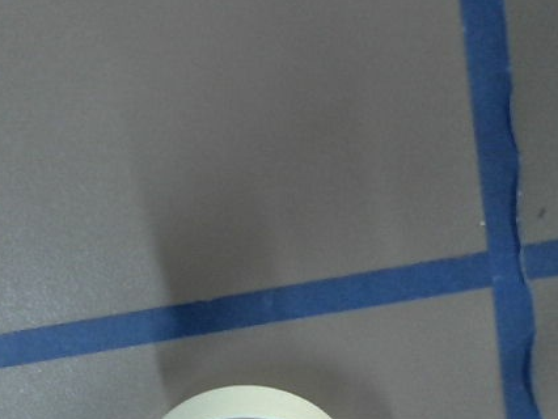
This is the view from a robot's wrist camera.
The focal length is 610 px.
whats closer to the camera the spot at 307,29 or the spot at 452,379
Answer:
the spot at 307,29
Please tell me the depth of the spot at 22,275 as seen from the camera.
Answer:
around 16.7 cm
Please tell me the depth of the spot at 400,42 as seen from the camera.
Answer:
around 15.2 cm
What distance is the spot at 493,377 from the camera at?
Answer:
around 18.4 cm
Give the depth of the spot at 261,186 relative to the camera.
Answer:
around 16.3 cm
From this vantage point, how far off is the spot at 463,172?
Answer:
around 16.4 cm
